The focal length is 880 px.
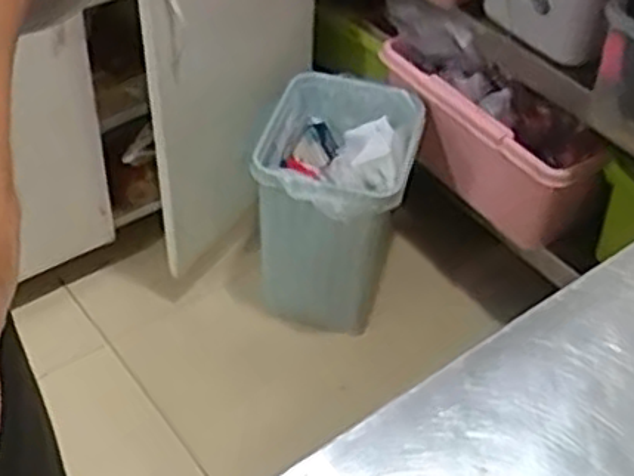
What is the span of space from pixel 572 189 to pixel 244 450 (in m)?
0.611

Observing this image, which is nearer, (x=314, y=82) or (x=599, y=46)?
(x=599, y=46)

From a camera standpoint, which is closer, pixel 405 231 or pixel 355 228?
pixel 355 228

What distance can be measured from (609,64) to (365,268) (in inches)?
16.94

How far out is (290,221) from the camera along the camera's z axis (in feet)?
4.402

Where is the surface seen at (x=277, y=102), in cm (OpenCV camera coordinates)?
(-6.3, -21.2, 137.9)

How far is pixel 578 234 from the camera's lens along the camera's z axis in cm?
130.0

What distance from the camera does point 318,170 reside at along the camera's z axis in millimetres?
1417

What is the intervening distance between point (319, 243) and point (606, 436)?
0.957 m

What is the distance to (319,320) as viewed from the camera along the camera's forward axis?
4.789ft

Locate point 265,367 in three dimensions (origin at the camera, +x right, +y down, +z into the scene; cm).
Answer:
(-8.2, 20.4, 138.9)

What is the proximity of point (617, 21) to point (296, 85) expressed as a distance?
55.4 cm

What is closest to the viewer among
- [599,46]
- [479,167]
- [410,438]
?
[410,438]

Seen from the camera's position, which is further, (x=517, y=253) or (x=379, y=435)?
(x=517, y=253)

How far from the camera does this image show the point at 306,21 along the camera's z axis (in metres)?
1.481

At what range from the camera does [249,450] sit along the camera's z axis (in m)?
1.307

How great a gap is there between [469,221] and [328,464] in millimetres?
1116

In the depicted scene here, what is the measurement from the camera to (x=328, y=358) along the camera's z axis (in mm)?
1399

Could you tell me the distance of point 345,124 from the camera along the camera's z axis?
1.450 metres

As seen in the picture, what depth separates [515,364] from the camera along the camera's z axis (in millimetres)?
383

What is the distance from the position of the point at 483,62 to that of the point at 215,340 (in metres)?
0.607

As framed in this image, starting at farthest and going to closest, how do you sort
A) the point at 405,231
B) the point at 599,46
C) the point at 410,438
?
the point at 405,231 > the point at 599,46 > the point at 410,438

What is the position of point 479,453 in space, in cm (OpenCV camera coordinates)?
(6.4, 8.5, 35.0)
